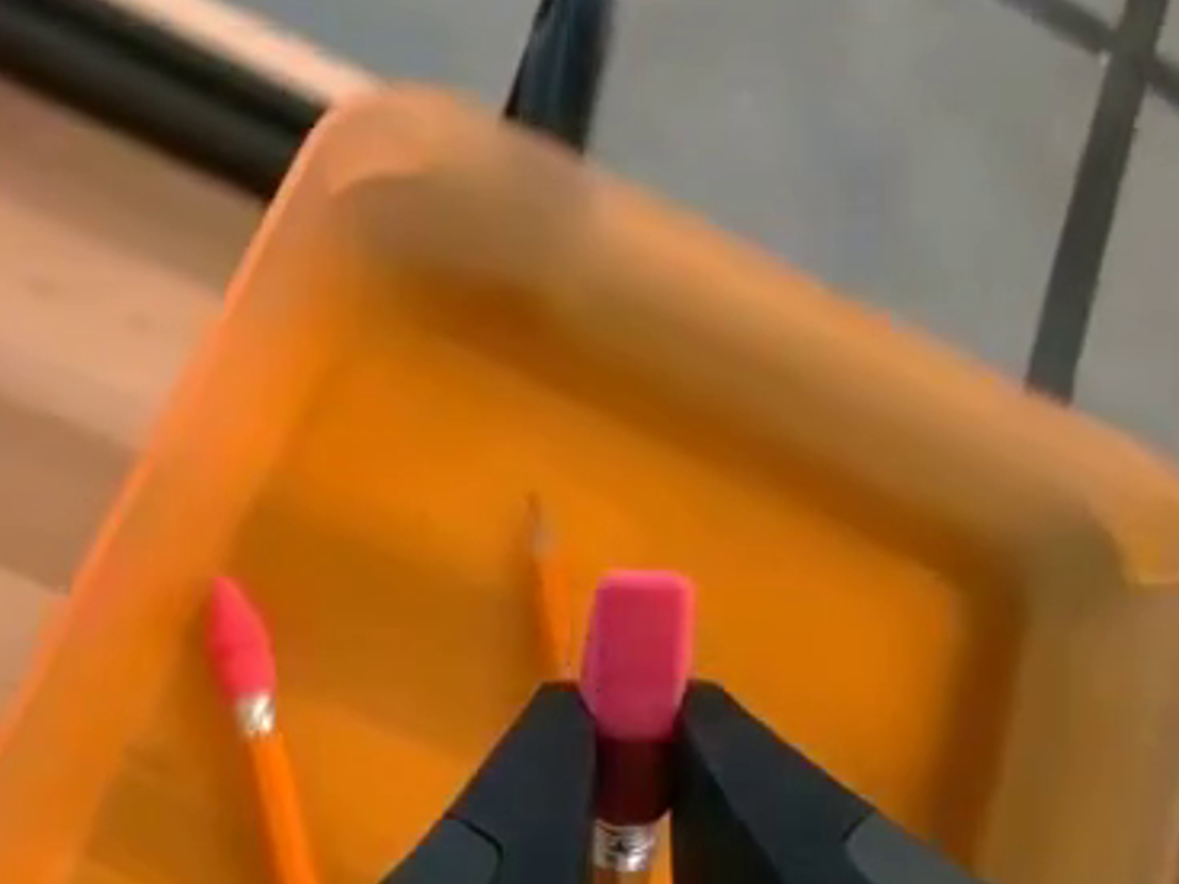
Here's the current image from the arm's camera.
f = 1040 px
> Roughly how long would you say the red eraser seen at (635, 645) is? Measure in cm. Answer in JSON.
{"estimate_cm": 2.4}
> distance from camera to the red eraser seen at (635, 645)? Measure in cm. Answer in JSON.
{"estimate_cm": 10.1}
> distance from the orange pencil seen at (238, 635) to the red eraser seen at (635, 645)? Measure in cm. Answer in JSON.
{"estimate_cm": 12.3}
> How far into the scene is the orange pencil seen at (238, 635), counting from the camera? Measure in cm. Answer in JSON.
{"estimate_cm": 20.3}
